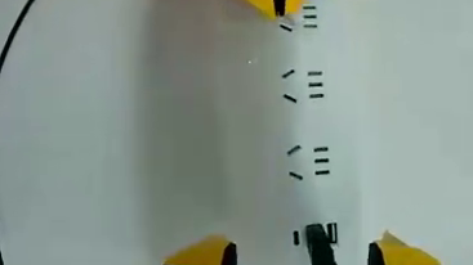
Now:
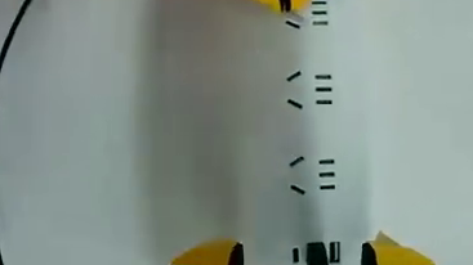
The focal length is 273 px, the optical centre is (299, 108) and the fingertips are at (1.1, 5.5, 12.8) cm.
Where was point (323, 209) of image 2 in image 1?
[319, 193]
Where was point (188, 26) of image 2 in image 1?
[186, 31]
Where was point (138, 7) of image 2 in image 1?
[136, 13]
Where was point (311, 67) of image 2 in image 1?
[303, 65]
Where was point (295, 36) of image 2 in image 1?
[288, 38]
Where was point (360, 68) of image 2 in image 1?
[348, 69]
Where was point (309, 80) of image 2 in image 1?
[302, 77]
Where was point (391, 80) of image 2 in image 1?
[376, 76]
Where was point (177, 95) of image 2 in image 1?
[176, 96]
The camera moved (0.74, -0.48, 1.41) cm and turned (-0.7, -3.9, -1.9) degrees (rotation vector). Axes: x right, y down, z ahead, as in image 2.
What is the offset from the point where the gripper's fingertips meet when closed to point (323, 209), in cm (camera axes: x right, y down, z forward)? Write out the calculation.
Match in image 1: (319, 193)
Lens distortion: too large to triangulate
Estimated depth ≈ 12.9 cm
Right of the camera ≈ 1.2 cm
Down from the camera ≈ 5.1 cm
From the fingertips = (right, down, depth) - fingertips = (1.2, 5.1, 12.9) - (1.1, 5.5, 12.8) = (0.1, -0.4, 0.1) cm
Would closing now pinch that exact spot? yes
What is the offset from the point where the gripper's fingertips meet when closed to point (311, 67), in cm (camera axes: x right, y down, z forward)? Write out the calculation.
Match in image 1: (303, 65)
Lens distortion: small
Without the rotation = (303, 65) rotated by (0.7, 3.9, 1.9) degrees = (323, 62)
Parallax in x = 323 - 311 = 12 px
Pixels from centre = 323 - 299 = 24 px
Depth = (focal length * move right - pixels from centre * move ahead) / parallax = (273 * 0.74 - 24 * 1.41) / 12 = (202.02 - 33.84) / 12 = 168.18 / 12 = 14.0 cm
Right of the camera = (x - centre x) * depth / focal length = (311 - 299) * 14.0 / 273 = 0.6 cm
Down from the camera = (y - centre y) * depth / focal length = (67 - 108) * 14.0 / 273 = -2.1 cm
From the fingertips = (right, down, depth) - fingertips = (0.6, -2.1, 14.0) - (1.1, 5.5, 12.8) = (-0.5, -7.6, 1.2) cm
Would closing now pinch that exact spot? no
